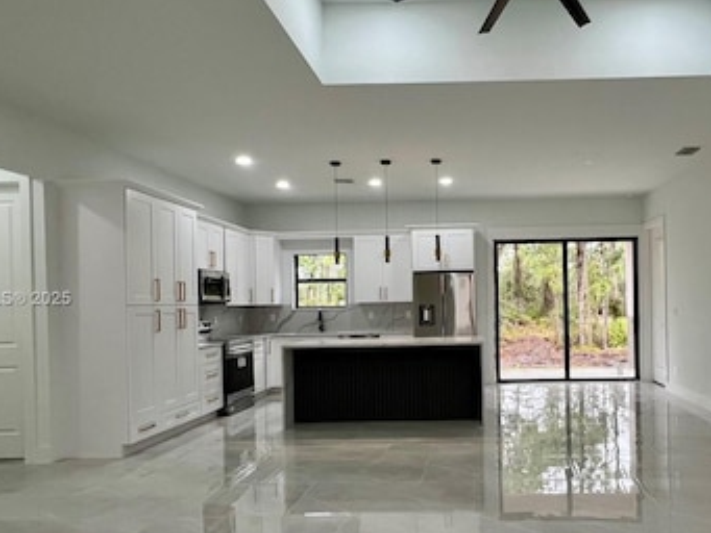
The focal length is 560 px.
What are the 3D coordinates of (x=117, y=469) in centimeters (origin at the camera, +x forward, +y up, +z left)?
(482, -163, 180)

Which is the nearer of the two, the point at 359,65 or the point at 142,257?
the point at 359,65

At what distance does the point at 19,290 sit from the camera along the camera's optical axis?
537 centimetres

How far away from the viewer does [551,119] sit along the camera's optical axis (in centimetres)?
469

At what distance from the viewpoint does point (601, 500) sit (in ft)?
10.3

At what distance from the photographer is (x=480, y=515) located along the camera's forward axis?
310 centimetres

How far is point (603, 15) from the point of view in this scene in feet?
12.4

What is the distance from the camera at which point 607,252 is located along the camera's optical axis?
8.18 m

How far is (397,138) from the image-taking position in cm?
543

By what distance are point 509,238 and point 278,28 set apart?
18.7 feet

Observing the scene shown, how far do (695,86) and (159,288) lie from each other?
5.05 meters

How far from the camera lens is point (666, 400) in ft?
20.2

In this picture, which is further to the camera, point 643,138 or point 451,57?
point 643,138

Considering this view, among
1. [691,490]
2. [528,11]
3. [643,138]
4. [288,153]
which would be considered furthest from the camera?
[288,153]

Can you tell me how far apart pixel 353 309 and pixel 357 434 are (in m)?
3.59

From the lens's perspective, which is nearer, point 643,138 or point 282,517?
point 282,517

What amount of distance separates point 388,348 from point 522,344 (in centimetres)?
347

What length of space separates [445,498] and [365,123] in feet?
10.4

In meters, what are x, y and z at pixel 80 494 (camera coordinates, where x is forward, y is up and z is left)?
(4.20, -1.58, 1.81)

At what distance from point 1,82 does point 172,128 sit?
1.24 meters

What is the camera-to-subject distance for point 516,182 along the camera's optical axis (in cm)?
718

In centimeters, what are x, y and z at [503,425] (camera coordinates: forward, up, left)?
(543, -164, -154)

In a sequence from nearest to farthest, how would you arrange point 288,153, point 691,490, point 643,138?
point 691,490 < point 643,138 < point 288,153
